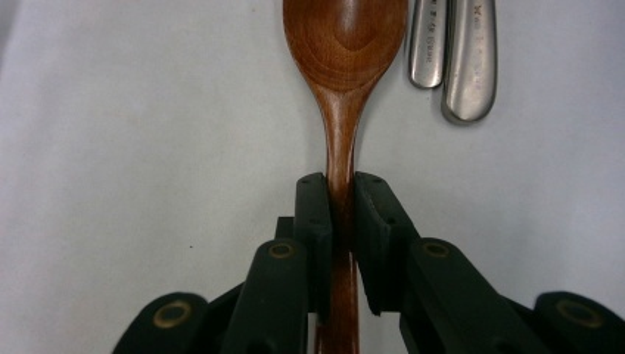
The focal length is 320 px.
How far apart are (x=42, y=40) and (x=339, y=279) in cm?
13.5

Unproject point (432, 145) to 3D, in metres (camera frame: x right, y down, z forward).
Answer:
(0.043, -0.012, 0.114)

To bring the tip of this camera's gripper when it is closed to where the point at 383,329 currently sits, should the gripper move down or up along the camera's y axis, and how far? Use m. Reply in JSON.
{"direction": "down", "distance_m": 0.041}

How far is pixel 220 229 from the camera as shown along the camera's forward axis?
11.2 cm

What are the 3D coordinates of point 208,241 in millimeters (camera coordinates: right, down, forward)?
(-36, 22, 111)

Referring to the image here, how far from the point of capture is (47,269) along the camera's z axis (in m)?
0.11

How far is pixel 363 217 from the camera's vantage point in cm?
8.2

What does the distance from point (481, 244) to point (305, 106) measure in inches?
3.10

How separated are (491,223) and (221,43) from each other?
0.12 metres

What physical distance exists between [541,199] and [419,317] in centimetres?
8.2

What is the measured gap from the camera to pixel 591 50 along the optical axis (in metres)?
0.12

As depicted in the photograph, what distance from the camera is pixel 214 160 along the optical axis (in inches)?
4.46

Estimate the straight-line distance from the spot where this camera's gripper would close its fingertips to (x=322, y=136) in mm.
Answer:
23

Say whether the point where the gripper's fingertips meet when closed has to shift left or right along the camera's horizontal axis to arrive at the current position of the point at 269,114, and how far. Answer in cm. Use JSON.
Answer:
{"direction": "left", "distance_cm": 2.5}

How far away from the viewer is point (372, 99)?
0.379ft

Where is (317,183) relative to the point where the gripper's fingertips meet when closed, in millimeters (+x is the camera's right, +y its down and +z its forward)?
(-8, -6, -21)

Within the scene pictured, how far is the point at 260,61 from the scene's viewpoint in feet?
0.38

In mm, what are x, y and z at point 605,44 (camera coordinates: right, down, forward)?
(108, -49, 118)

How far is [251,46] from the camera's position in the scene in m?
0.12

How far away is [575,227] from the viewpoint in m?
0.11

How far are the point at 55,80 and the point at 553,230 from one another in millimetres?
187

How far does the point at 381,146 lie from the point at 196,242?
0.239 ft
